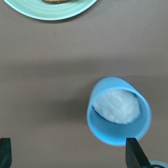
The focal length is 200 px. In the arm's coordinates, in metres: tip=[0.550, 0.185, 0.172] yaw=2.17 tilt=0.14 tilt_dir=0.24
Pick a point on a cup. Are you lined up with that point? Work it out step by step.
Cup: pixel (118, 111)
Spot straight below the gripper: (80, 81)
Gap right in the image ≈ 0.059 m
Gap up in the image ≈ -0.028 m
Image right, in the arm's axes = (cos(yaw), sin(yaw)) = (cos(2.17), sin(2.17)) = (-0.564, 0.826)
Image up, in the arm's axes = (-sin(yaw), cos(yaw)) = (-0.826, -0.564)
Move = gap right * image right + gap up * image up = 0.059 * (-0.564, 0.826) + (-0.028) * (-0.826, -0.564) = (-0.010, 0.065) m
Goal = tip + move = (0.550, 0.185) + (-0.010, 0.065) = (0.540, 0.250) m
Length of the move = sqrt((-0.010)^2 + 0.065^2) = 0.066 m
Lined up (within 0.02 m)? 0.066 >= 0.02, so no
